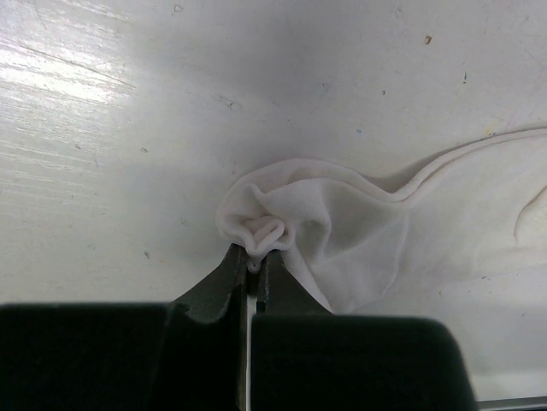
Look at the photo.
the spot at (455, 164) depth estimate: 155 mm
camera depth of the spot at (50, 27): 96 mm
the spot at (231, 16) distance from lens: 104 mm
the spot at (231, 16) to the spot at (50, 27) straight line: 53 mm
